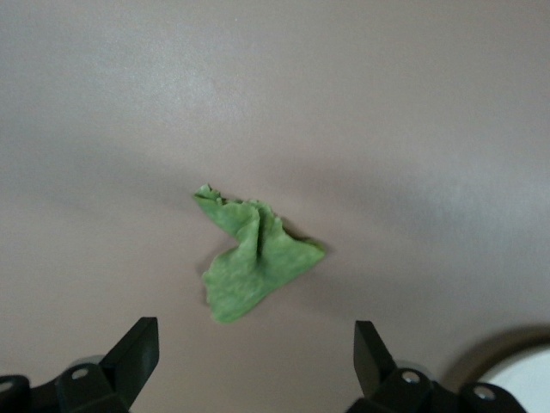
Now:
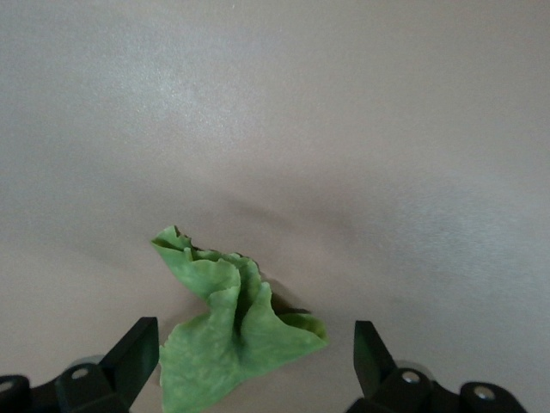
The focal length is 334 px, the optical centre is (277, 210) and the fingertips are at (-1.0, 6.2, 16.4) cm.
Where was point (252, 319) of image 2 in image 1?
[270, 242]
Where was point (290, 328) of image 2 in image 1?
[298, 245]
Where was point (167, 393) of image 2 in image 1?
[213, 305]
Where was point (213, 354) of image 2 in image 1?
[244, 271]
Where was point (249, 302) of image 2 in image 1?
[267, 232]
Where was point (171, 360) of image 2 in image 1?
[214, 282]
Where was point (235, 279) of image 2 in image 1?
[255, 216]
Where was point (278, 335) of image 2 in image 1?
[290, 251]
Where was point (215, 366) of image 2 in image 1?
[246, 281]
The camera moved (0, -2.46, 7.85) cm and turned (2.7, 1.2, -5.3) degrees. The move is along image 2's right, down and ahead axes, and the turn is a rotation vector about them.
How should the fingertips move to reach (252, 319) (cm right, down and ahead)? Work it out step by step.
Same point in image 1: (270, 242)
Lens distortion: small
Without the rotation = (270, 242) rotated by (-2.7, -1.2, 5.3) degrees = (259, 257)
Shift in y = 257 - 319 = -62 px
Pixels from centre = 257 - 210 = 47 px
Depth = (focal length * move down - pixels from centre * move ahead) / shift = (334 * (-2.46) - 47 * 7.85) / (-62) = (-821.64 - 368.95) / (-62) = -1190.59 / (-62) = 19.2 cm
Right of the camera = (x - centre x) * depth / focal length = (252 - 277) * 19.2 / 334 = -1.4 cm
Down from the camera = (y - centre y) * depth / focal length = (319 - 210) * 19.2 / 334 = 6.3 cm
Offset = (right, down, depth) - fingertips = (-1.4, 6.3, 19.2) - (-1.0, 6.2, 16.4) = (-0.4, 0.1, 2.8) cm
Would closing now pinch that exact spot? no
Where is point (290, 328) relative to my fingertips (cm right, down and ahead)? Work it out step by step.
Same point in image 1: (298, 245)
Lens distortion: small
Without the rotation = (298, 245) rotated by (-2.7, -1.2, 5.3) degrees = (287, 262)
Shift in y = 262 - 328 = -66 px
Pixels from centre = 262 - 210 = 52 px
Depth = (focal length * move down - pixels from centre * move ahead) / shift = (334 * (-2.46) - 52 * 7.85) / (-66) = (-821.64 - 408.2) / (-66) = -1229.84 / (-66) = 18.6 cm
Right of the camera = (x - centre x) * depth / focal length = (290 - 277) * 18.6 / 334 = 0.7 cm
Down from the camera = (y - centre y) * depth / focal length = (328 - 210) * 18.6 / 334 = 6.6 cm
Offset = (right, down, depth) - fingertips = (0.7, 6.6, 18.6) - (-1.0, 6.2, 16.4) = (1.7, 0.4, 2.2) cm
Would closing now pinch that exact spot? no
